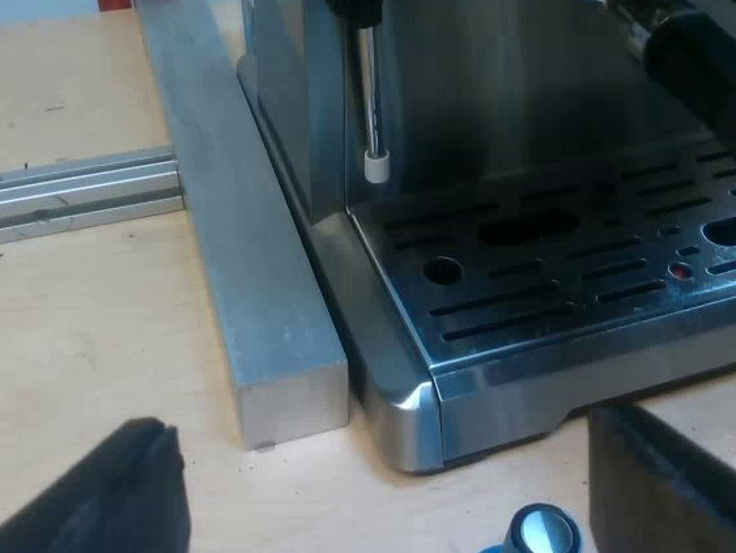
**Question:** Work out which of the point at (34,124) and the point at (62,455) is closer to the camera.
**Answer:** Pretty sure it's the point at (62,455).

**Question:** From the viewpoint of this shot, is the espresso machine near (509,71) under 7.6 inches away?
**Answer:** No.

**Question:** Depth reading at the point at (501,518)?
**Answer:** The camera is 13.9 inches from the point at (501,518).

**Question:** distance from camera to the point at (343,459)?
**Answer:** It's about 14.7 inches away.

